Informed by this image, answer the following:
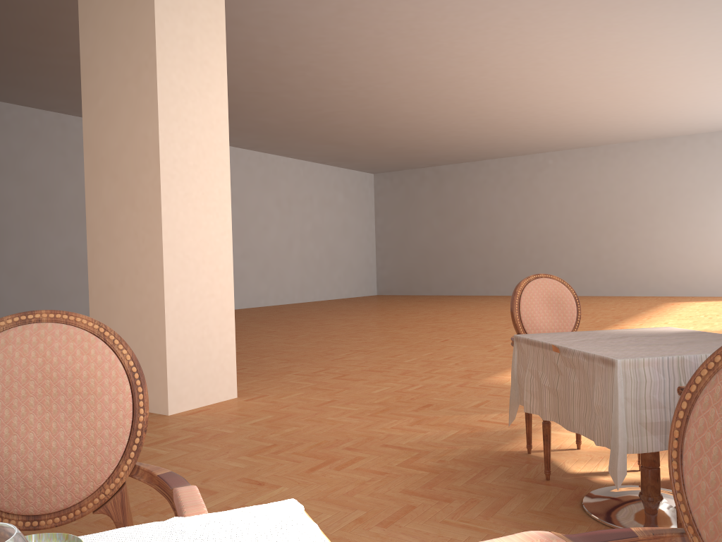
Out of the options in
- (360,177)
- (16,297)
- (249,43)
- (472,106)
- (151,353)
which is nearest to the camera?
(151,353)

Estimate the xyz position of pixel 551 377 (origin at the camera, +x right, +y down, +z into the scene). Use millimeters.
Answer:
(742, 383, 2433)

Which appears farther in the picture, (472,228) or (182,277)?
(472,228)

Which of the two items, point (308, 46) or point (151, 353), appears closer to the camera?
point (151, 353)

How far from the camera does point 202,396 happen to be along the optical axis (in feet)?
15.0

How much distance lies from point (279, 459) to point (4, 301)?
375 inches

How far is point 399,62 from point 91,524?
8.16m

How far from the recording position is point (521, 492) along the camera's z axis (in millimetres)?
2712

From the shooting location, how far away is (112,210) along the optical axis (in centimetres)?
460

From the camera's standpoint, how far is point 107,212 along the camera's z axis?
15.2 feet

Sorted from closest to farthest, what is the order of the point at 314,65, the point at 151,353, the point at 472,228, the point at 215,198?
1. the point at 151,353
2. the point at 215,198
3. the point at 314,65
4. the point at 472,228

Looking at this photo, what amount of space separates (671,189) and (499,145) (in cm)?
441

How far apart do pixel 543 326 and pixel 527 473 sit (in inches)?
30.0

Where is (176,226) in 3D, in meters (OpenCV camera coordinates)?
(-1.30, -0.36, 4.40)

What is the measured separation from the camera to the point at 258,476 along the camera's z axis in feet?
9.87

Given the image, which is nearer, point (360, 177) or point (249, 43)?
point (249, 43)

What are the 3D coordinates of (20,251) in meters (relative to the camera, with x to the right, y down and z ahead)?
(-6.03, -0.48, 11.08)

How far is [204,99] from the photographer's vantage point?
4621mm

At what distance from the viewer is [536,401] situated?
2565 millimetres

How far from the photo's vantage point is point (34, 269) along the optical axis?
37.0 ft

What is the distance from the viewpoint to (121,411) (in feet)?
3.99

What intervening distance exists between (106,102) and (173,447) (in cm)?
261

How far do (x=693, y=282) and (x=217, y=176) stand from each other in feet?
46.9
